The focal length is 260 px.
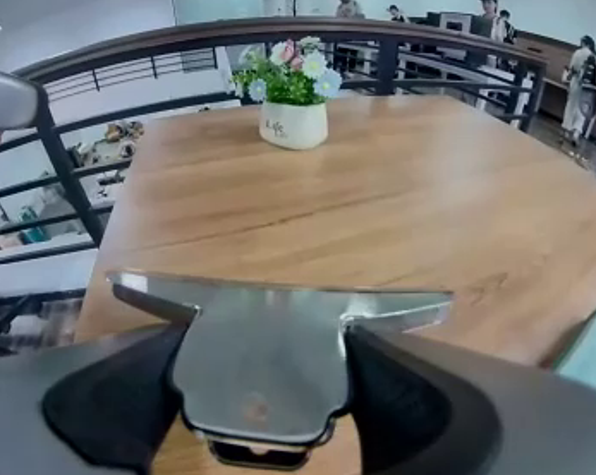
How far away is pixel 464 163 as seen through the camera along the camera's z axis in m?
0.43

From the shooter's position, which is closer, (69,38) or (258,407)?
(258,407)

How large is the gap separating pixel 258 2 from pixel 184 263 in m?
6.00

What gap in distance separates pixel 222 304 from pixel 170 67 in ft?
18.70

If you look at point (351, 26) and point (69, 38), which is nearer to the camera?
point (351, 26)

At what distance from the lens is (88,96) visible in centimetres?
330.5

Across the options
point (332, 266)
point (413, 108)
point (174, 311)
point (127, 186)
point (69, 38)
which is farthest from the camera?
point (69, 38)

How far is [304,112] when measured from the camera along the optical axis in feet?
1.32

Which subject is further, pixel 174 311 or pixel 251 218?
pixel 251 218

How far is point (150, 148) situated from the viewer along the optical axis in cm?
44.8

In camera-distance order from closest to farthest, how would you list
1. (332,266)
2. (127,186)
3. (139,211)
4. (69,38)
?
(332,266), (139,211), (127,186), (69,38)

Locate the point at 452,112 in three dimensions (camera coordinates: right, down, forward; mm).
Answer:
(464, -351, 659)

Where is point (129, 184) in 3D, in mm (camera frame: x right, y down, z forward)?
(-271, -81, 358)

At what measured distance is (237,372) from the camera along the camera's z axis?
8.3cm

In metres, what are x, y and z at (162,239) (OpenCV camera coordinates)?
(-0.159, 0.005, 0.281)

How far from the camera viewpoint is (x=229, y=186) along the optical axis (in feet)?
1.19

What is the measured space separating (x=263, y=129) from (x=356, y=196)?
0.23 metres

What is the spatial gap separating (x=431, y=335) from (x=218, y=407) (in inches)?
7.88

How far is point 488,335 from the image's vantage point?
8.41 inches

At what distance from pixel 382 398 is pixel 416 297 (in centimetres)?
5.3

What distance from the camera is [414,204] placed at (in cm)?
34.4

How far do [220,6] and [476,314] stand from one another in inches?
235.13

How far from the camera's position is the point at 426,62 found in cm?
215.8
